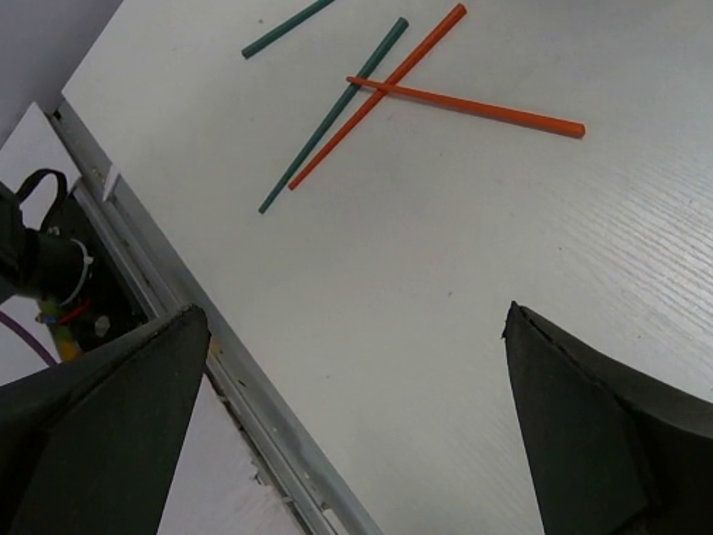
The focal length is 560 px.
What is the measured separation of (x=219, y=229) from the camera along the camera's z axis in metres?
0.478

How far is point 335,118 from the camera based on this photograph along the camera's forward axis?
0.437 metres

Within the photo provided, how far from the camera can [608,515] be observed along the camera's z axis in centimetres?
8.3

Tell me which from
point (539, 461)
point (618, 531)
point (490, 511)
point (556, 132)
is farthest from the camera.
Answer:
point (556, 132)

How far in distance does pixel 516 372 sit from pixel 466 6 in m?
0.341

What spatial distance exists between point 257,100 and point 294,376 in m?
0.249

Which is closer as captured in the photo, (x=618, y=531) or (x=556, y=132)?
(x=618, y=531)

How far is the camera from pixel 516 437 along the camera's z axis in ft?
1.001

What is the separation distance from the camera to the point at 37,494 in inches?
3.07

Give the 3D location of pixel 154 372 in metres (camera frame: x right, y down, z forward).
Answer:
(-0.041, 0.021, 0.115)

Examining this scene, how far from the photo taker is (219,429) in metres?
0.414

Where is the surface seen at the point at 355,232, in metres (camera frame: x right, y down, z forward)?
(0.000, -0.026, 0.400)

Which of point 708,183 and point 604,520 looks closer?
point 604,520

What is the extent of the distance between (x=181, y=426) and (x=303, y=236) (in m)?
0.299

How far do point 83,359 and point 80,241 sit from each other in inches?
19.73

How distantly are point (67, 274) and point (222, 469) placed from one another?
24.4 centimetres

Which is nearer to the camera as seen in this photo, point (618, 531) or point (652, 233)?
point (618, 531)

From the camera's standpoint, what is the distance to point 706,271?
27.5cm

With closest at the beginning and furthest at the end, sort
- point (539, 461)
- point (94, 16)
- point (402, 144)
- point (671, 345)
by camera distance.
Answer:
point (539, 461) → point (671, 345) → point (402, 144) → point (94, 16)

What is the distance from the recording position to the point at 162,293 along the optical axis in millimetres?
505

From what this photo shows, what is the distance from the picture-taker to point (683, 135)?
297mm

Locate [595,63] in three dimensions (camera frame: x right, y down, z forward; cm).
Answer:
(14.8, -12.7, 33.4)

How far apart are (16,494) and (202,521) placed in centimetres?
36.7
